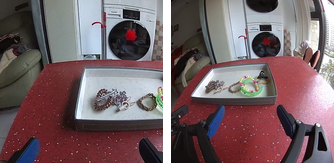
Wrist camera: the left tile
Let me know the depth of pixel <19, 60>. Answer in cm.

85.5

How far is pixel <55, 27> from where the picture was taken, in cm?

96.0

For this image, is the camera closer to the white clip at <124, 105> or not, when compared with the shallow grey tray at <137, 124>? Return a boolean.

false

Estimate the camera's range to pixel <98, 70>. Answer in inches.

14.3

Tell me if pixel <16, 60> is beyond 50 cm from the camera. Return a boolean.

true

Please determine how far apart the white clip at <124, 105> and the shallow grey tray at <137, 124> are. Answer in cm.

6.8

